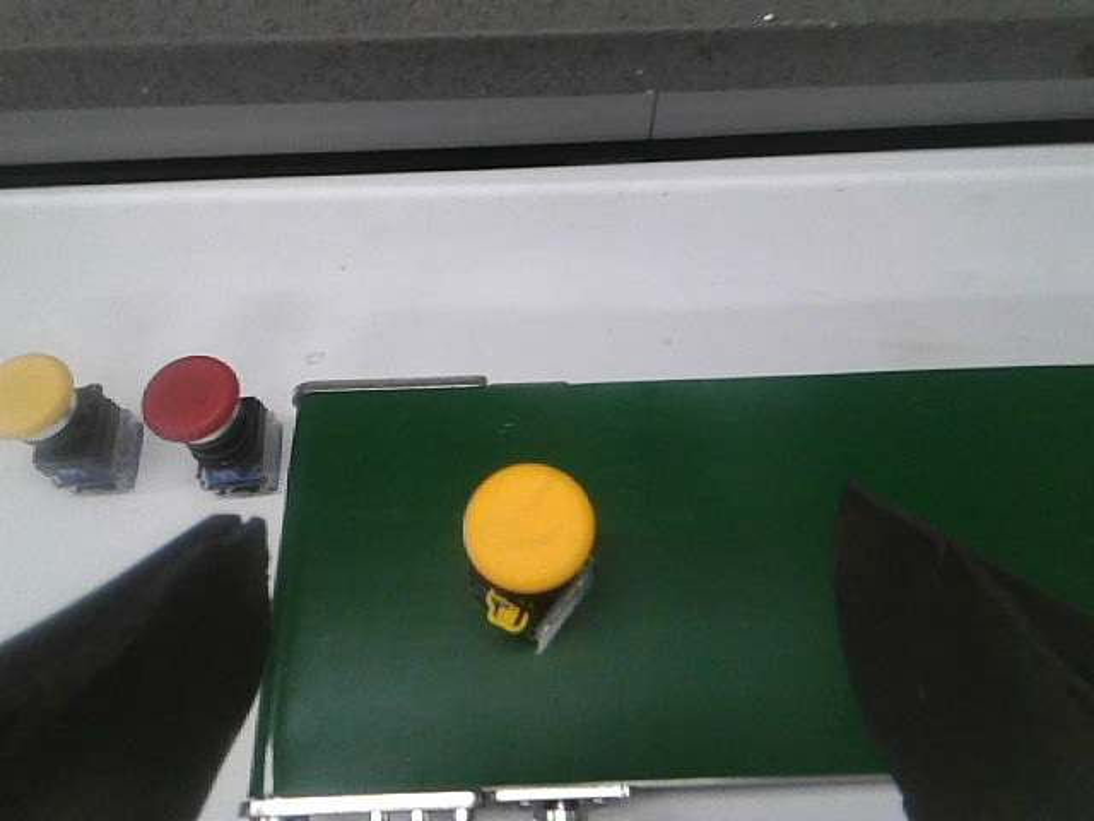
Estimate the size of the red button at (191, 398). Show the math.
True size ≈ 3.7 cm
Edge pixels: (144, 398), (238, 398)
Size in pixels = 238 - 144 = 94 px
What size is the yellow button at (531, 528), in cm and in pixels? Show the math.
True size ≈ 4.1 cm
Edge pixels: (464, 528), (594, 528)
Size in pixels = 594 - 464 = 130 px
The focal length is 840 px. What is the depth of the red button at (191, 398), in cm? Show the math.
Depth = focal length × true size / size in pixels = 840 × 3.7 / 94 = 33.1 cm
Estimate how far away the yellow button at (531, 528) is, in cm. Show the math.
Depth = focal length × true size / size in pixels = 840 × 4.1 / 130 = 26.5 cm
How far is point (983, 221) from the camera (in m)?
0.456
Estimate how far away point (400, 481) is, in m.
0.325
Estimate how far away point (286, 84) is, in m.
0.418
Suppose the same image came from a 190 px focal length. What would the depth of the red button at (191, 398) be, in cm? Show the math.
Depth = focal length × true size / size in pixels = 190 × 3.7 / 94 = 7.5 cm
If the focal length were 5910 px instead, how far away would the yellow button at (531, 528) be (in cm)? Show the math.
Depth = focal length × true size / size in pixels = 5910 × 4.1 / 130 = 186.4 cm
